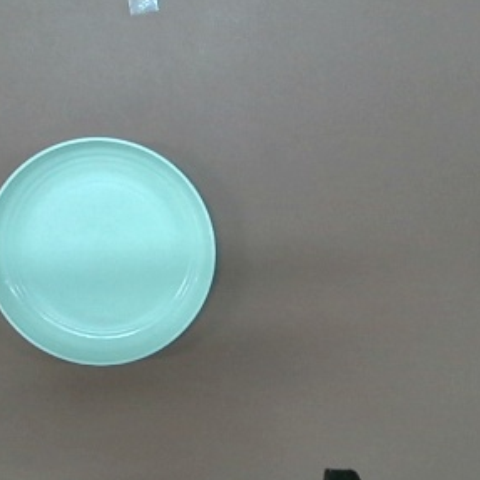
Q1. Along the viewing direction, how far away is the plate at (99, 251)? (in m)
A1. 0.572 m

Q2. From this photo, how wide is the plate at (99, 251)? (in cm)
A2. 19.9 cm

